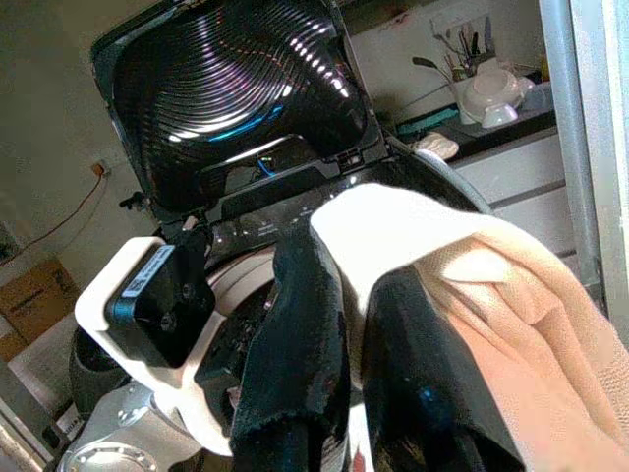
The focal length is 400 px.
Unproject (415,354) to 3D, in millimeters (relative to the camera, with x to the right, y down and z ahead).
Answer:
(16, 19, 62)

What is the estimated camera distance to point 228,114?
71.7cm

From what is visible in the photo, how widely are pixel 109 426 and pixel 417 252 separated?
188mm

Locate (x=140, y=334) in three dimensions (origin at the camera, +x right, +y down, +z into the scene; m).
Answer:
(-0.059, 0.035, 0.135)

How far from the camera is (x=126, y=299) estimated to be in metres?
0.136

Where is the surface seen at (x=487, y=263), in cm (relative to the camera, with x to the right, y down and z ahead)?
(4.1, 0.7, 9.3)

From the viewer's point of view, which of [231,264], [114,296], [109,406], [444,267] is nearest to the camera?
[444,267]

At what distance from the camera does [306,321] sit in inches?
2.55

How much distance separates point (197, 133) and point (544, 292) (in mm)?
691

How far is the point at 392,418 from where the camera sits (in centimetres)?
6.1

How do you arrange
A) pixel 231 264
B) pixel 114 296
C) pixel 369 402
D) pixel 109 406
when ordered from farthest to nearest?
pixel 231 264 → pixel 109 406 → pixel 114 296 → pixel 369 402

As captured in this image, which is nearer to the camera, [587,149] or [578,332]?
[578,332]

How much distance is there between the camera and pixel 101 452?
0.619 feet

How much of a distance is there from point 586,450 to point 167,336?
0.130 metres

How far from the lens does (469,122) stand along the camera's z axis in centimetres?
88.9

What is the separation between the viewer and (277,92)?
0.716 meters

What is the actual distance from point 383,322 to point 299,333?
0.015 m

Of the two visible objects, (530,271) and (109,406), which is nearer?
(530,271)

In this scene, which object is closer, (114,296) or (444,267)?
(444,267)

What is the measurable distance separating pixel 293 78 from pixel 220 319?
24.05 inches

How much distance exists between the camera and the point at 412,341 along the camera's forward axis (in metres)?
0.063

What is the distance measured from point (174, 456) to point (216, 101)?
633 millimetres

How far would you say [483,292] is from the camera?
0.095m
